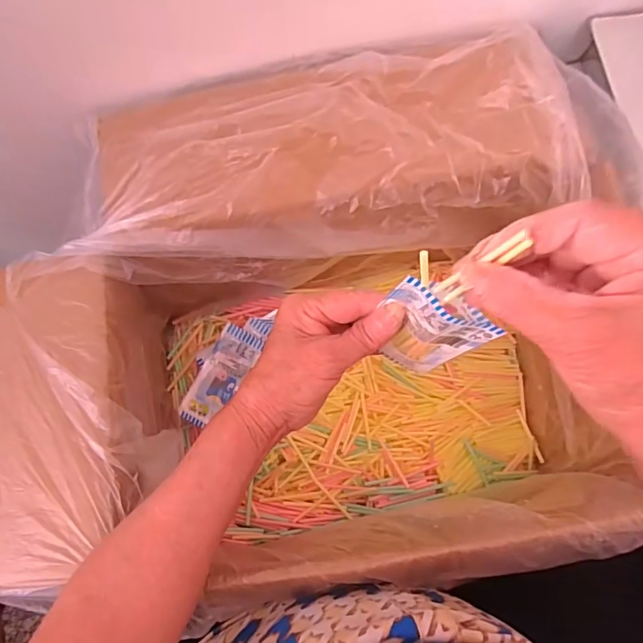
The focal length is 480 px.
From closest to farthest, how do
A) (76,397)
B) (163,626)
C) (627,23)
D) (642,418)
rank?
(642,418), (163,626), (76,397), (627,23)

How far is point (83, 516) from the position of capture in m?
0.295

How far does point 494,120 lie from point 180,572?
0.381 m

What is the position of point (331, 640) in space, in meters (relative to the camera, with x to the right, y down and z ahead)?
(0.006, 0.189, 0.263)

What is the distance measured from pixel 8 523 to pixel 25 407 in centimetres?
8.3

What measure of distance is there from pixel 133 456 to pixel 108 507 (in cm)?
3.9

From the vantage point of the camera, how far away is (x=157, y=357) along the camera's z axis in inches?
18.06

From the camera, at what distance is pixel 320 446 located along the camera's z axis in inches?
19.21

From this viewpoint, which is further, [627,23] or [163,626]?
[627,23]

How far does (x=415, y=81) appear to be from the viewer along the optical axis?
16.27 inches

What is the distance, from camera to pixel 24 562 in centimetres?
28.7

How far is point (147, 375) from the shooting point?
16.45 inches

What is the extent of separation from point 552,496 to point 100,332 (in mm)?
367

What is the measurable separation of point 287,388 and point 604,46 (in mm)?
400

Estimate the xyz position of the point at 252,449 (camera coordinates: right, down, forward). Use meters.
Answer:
(-0.045, 0.084, 0.302)

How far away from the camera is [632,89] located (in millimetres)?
472

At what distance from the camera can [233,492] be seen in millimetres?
292

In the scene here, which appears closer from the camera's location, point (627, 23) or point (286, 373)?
point (286, 373)

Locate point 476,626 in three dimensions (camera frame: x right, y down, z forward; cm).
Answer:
(9.3, 18.5, 28.3)

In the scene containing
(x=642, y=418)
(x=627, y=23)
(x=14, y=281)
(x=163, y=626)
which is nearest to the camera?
(x=642, y=418)

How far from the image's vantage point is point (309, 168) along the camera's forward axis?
36.1cm

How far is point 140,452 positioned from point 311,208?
0.217 m
